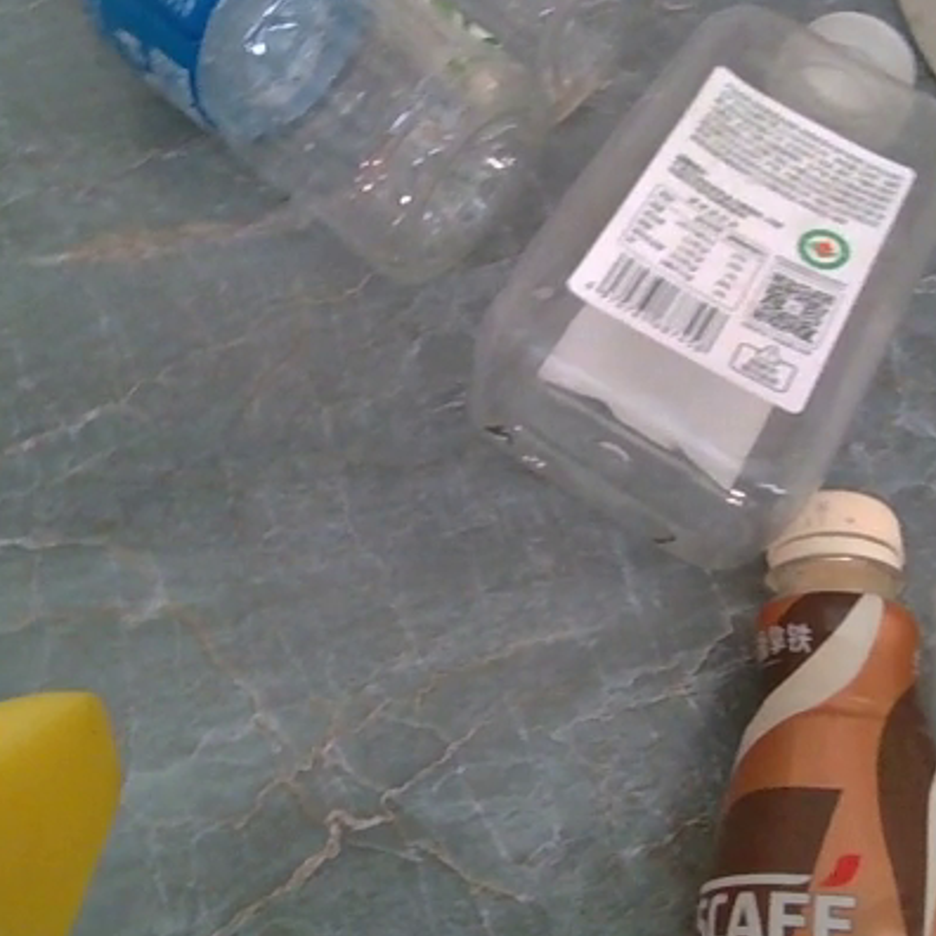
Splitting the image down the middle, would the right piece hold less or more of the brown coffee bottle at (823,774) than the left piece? more
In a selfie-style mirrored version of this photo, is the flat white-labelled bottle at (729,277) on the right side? no
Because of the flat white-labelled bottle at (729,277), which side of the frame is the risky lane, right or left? right
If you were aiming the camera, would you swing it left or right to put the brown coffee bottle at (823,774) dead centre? right
